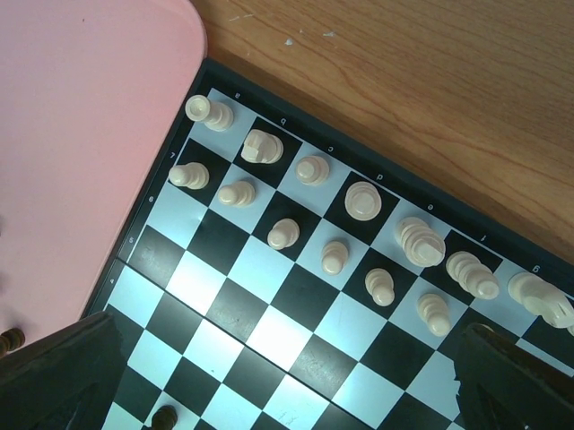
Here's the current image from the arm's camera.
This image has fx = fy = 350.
Between the spot at (x=46, y=255) and the spot at (x=178, y=215), the one more in the foreground is the spot at (x=178, y=215).
The direct distance between the spot at (x=178, y=215) and the spot at (x=241, y=237) works out to 1.7 in.
The spot at (x=323, y=136) has a depth from the camera of 7.8 in.
Between the spot at (x=100, y=382) and the spot at (x=241, y=237), the object deeper in the scene is the spot at (x=241, y=237).
From the viewpoint of this photo, the spot at (x=286, y=62) is 8.4 in away.
